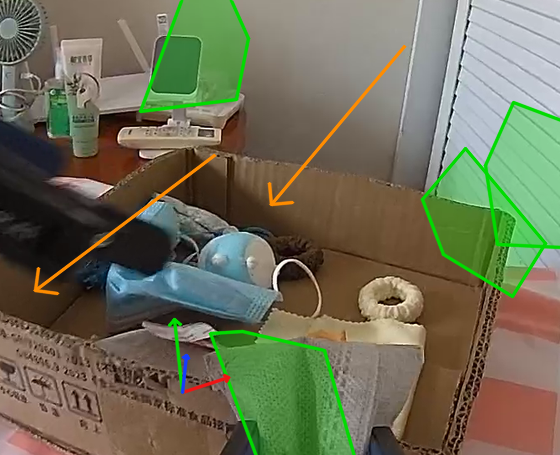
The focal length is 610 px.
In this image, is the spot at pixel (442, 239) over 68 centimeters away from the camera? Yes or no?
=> No
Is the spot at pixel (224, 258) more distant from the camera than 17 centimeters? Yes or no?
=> Yes
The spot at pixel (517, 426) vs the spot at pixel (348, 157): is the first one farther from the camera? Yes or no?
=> No
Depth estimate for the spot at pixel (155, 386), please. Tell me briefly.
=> Approximately 24.6 centimeters.
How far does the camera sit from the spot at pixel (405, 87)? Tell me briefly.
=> It's roughly 105.5 centimeters from the lens.
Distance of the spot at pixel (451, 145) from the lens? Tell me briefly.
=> Looks like 99.6 centimeters.
